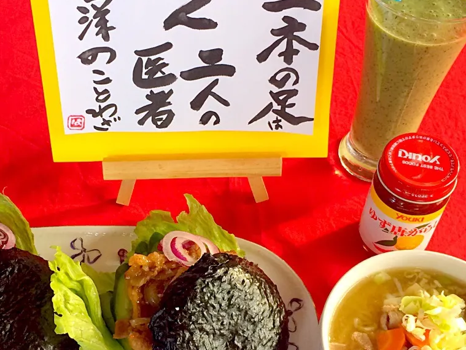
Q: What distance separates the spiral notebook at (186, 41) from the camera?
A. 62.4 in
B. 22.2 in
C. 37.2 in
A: B
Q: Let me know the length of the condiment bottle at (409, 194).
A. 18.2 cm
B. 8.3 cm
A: B
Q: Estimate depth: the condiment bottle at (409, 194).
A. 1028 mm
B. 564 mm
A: B
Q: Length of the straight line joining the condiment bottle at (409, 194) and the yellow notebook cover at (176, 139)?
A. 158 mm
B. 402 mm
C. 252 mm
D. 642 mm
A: A
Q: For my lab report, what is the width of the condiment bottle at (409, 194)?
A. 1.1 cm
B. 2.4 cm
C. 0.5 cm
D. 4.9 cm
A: D
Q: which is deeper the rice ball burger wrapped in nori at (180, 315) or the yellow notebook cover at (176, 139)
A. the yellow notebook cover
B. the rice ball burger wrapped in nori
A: A
